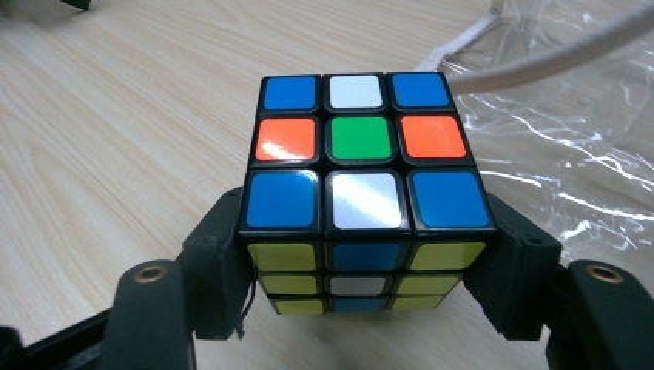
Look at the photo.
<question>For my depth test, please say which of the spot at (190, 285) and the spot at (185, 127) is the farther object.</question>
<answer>spot at (185, 127)</answer>
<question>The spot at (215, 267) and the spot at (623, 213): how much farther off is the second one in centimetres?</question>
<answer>9.4</answer>
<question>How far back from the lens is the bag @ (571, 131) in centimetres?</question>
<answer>19.0</answer>
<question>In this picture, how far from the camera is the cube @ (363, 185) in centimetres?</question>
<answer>7.2</answer>
